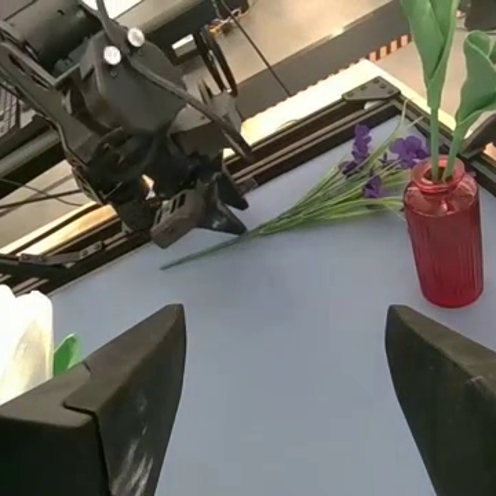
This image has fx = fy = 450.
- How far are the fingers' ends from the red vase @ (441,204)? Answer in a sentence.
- It's 241 millimeters.
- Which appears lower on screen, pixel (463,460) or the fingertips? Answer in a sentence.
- Pixel (463,460) is lower in the shot.
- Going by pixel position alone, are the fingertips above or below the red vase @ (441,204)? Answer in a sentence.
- In the picture, the fingertips are below the red vase @ (441,204).
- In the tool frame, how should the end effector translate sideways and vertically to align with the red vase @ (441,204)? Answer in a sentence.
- You'd move 124 millimeters to the right and 23 millimeters down.
